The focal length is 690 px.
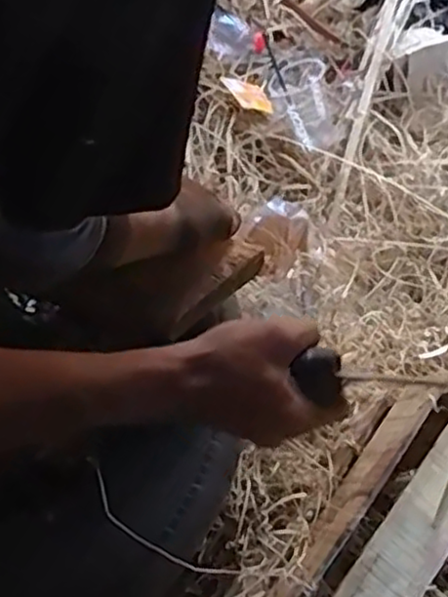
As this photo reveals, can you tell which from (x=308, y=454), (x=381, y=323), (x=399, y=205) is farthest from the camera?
(x=399, y=205)

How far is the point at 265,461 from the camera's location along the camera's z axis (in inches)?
33.21

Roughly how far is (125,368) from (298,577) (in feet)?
1.243

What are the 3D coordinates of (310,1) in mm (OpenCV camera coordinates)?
(158, -526, 1319)

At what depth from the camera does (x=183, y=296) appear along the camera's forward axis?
0.659 metres

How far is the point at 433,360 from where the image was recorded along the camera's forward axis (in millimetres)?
992

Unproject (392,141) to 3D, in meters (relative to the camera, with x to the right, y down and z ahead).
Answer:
(0.287, -0.262, 1.206)

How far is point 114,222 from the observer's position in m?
0.626

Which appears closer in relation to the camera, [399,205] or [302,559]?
[302,559]

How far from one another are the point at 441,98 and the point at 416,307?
396 millimetres

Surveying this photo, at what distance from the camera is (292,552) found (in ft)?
2.329

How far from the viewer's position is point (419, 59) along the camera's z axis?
120.8cm

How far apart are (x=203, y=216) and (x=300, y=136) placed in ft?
1.860

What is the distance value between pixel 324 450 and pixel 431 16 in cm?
85.0

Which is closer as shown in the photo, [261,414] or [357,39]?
[261,414]

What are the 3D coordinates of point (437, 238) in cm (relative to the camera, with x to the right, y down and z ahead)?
(34.1, -9.4, 111.1)

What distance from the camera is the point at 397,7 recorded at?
1295mm

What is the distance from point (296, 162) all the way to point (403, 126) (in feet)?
0.718

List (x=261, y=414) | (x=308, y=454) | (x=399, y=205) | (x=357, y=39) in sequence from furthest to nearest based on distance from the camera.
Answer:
(x=357, y=39)
(x=399, y=205)
(x=308, y=454)
(x=261, y=414)

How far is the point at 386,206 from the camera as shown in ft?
3.738

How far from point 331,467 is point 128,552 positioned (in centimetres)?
27.6

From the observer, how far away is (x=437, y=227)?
111.6 cm

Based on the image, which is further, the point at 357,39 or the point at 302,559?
the point at 357,39
